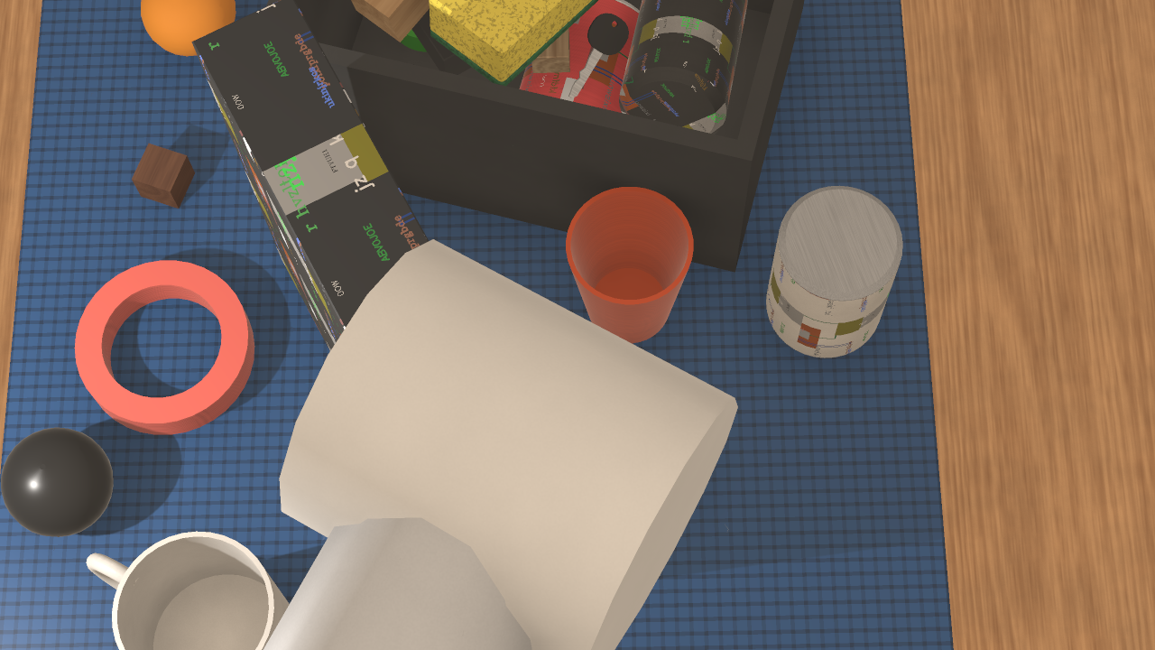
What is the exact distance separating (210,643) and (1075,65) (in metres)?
1.370

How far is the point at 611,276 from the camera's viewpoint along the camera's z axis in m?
1.293

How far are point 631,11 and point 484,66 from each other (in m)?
0.124

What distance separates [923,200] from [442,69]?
3.369 feet

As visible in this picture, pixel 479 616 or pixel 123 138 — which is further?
pixel 123 138

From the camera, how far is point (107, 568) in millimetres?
1148

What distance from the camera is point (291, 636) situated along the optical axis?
0.610m

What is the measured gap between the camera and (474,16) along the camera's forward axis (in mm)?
1198

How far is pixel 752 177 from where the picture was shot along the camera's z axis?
119.8cm

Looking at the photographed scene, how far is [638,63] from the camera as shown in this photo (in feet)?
3.995

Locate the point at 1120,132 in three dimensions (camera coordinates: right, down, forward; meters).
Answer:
(0.599, -0.212, 2.202)

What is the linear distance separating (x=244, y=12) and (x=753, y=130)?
0.413 meters

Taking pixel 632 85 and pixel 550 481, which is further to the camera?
pixel 632 85

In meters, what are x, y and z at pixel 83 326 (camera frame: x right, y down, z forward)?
(-0.313, 0.001, 1.266)

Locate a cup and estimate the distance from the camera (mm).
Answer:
[629,259], 1285 mm

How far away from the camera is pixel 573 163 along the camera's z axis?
120.6 centimetres

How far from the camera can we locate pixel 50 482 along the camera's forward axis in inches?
46.77
